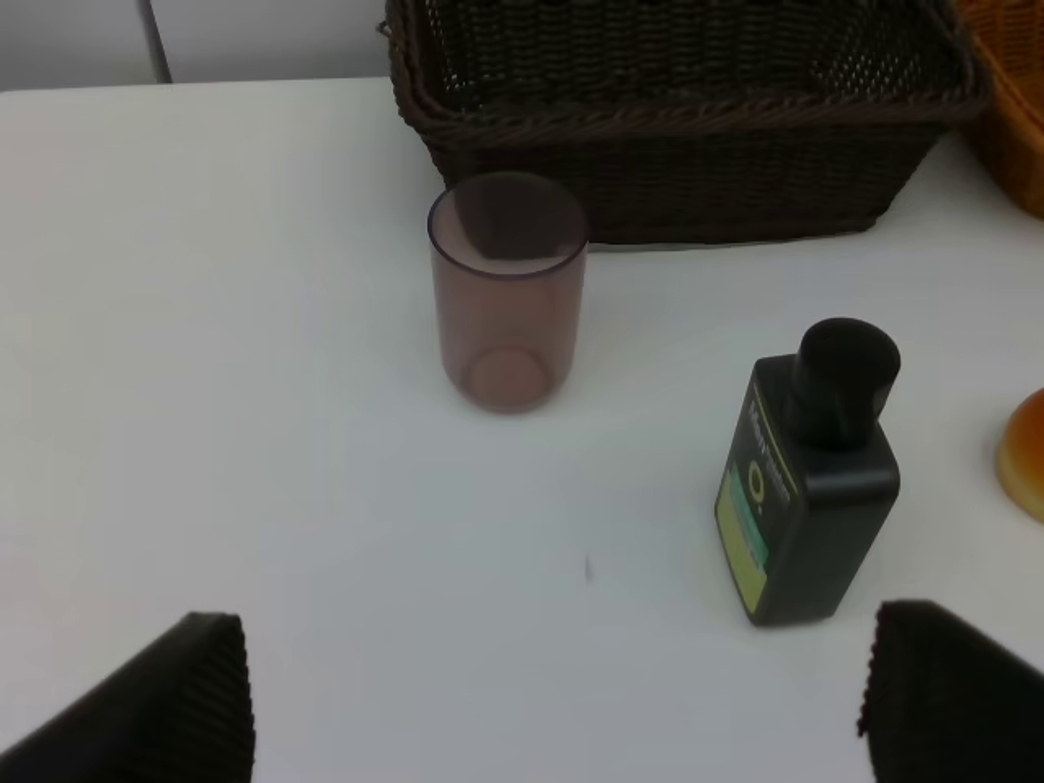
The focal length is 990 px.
To grasp the mauve cup at column 509, row 232, what opening width is needed? No need to be exact. Don't use digits.
=> sixty-three millimetres
From the image, estimate how long the mauve cup at column 509, row 232 really is. No need to be exact. Don't use digits.
=> one hundred eight millimetres
Guess how far the label at column 756, row 506 is from the lens. No need to be exact. Don't use digits.
=> three hundred seventy-seven millimetres
